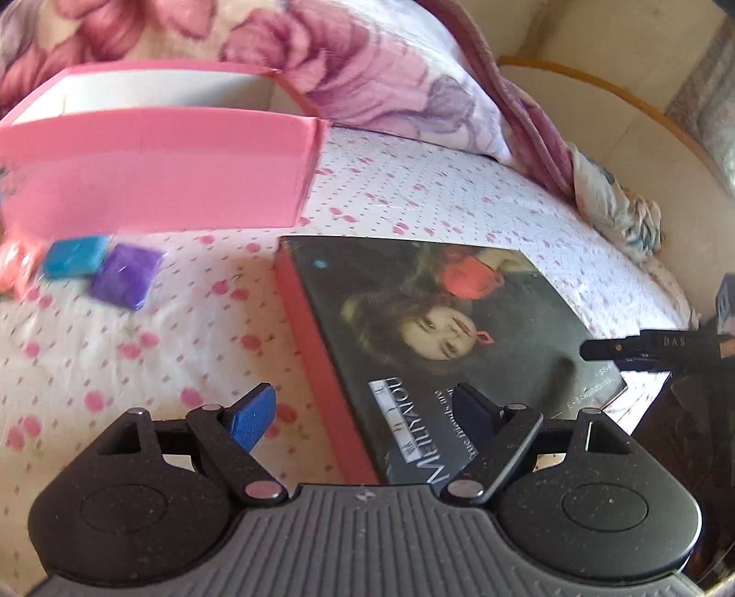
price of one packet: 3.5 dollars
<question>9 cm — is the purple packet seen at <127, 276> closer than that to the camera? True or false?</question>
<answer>false</answer>
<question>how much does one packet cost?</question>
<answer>3.5 dollars</answer>
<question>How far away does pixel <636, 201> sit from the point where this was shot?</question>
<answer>Depth: 73.6 cm.</answer>
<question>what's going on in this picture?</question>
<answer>a black gripper is reaching toward a dark box lid with a woman's face on it, which lies on a white cloth with a pink-red print near an open box and some small shiny packets.</answer>
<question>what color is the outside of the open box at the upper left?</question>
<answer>it's pink.</answer>
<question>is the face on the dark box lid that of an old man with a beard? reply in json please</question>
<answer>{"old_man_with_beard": false, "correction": "the face on the lid is a woman's, with no beard"}</answer>
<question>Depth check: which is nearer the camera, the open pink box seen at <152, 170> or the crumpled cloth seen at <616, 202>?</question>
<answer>It's the open pink box.</answer>
